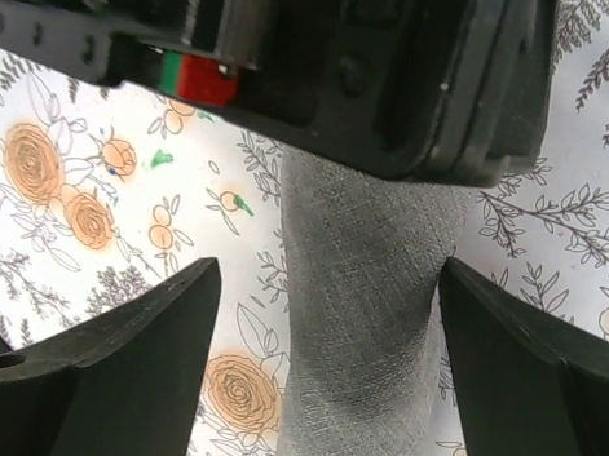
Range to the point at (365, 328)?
0.142 meters
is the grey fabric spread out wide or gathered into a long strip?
it's gathered into a long, narrow strip.
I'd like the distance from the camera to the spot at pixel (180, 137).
0.204 meters
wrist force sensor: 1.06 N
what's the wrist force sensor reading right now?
the wrist force sensor reads 1.06 N.
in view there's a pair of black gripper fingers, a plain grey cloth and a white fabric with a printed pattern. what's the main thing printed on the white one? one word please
flowers
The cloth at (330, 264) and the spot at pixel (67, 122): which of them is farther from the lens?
the spot at pixel (67, 122)
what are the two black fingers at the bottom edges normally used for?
gripping and picking things up
